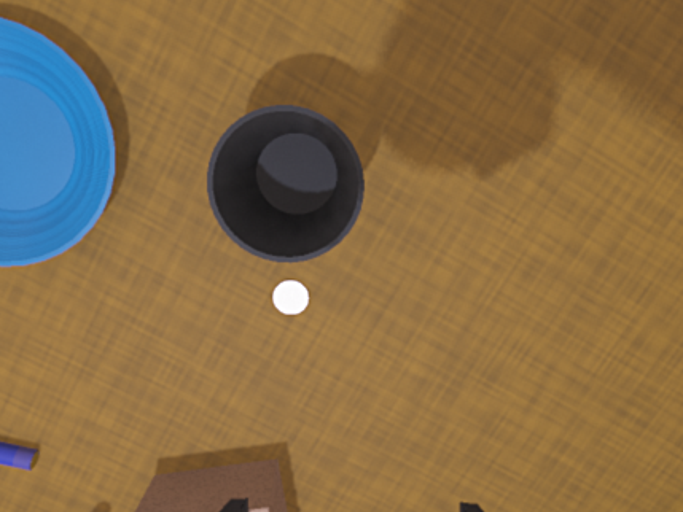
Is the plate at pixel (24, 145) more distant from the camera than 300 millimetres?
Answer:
yes
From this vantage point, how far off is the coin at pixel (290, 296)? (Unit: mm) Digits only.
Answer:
401
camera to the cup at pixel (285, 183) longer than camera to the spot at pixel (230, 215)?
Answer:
yes
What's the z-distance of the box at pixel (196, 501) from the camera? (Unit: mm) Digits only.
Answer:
392
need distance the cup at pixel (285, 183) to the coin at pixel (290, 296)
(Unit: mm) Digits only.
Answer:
76
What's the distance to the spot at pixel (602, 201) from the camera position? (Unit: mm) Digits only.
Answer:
388
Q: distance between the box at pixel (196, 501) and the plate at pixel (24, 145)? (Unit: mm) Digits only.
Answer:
253
